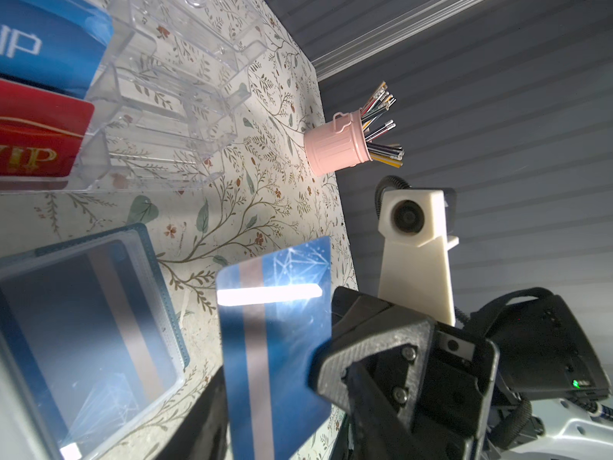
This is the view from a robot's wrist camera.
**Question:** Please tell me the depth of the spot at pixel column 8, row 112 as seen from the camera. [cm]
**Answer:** 9.6 cm.

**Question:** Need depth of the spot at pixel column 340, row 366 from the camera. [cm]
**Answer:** 11.6 cm.

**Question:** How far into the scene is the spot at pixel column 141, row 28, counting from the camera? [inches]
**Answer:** 8.1 in.

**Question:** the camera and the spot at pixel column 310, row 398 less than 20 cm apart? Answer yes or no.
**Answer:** Yes.

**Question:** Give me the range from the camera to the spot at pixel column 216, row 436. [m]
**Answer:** 0.074 m.

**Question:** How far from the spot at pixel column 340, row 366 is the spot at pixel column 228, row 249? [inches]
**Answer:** 7.0 in.

